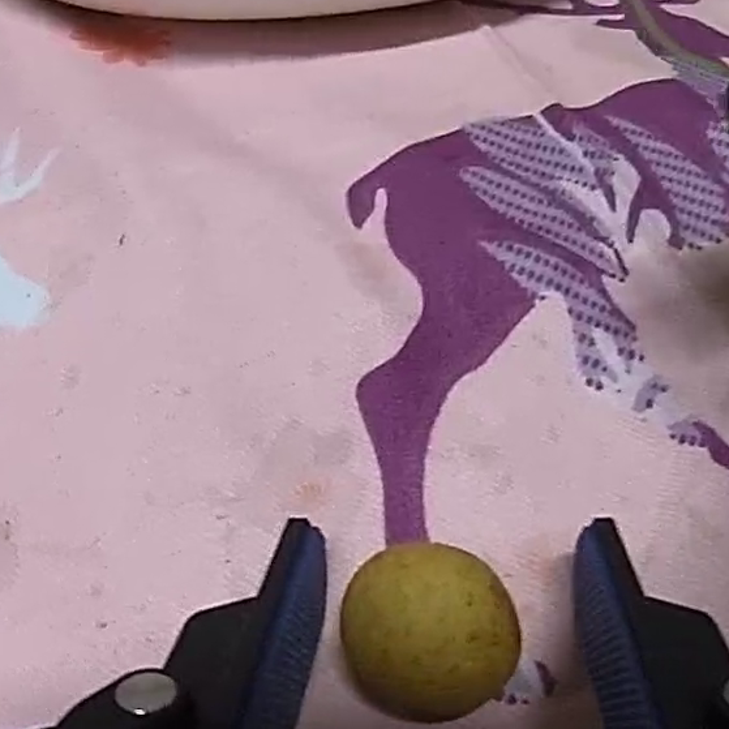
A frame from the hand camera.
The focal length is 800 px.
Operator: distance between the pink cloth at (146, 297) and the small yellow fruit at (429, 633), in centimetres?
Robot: 9.4
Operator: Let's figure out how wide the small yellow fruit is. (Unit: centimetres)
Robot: 2.6
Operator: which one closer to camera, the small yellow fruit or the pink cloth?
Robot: small yellow fruit
